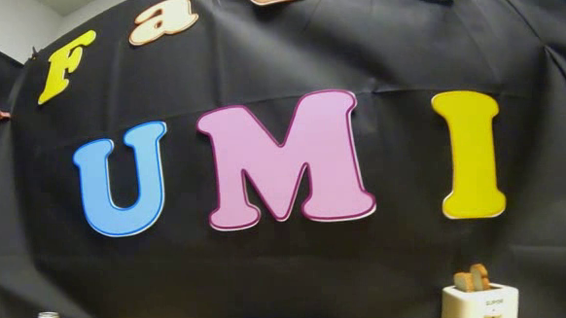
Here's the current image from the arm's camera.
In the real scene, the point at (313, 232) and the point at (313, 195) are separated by nine centimetres, point to point.
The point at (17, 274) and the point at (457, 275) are one hundred thirty-nine centimetres apart.
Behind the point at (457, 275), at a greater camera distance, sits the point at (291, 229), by fifteen centimetres.
